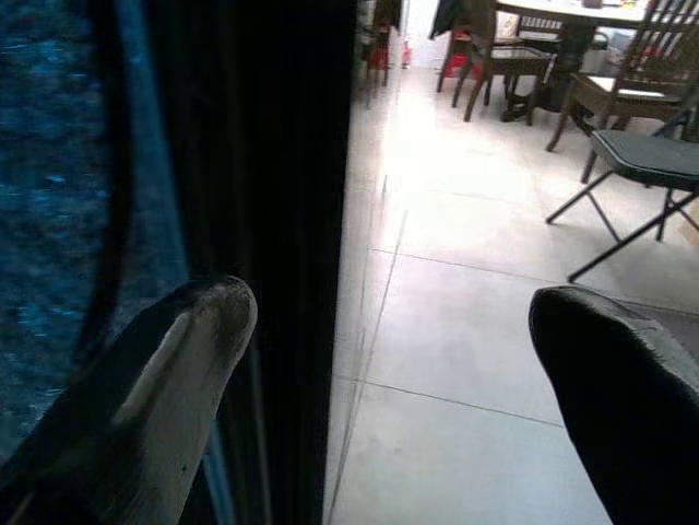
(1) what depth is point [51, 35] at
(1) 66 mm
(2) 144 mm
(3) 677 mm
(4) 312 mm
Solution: 2
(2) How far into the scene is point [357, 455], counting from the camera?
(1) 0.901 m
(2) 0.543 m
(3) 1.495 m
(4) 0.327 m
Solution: 1
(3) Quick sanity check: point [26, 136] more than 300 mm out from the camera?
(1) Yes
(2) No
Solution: 2
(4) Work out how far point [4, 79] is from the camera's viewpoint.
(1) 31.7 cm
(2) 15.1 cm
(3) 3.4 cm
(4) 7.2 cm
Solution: 2
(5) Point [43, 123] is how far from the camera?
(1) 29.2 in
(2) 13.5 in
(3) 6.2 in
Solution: 3
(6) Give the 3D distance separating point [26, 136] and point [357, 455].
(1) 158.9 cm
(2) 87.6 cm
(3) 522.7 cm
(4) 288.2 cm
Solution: 2
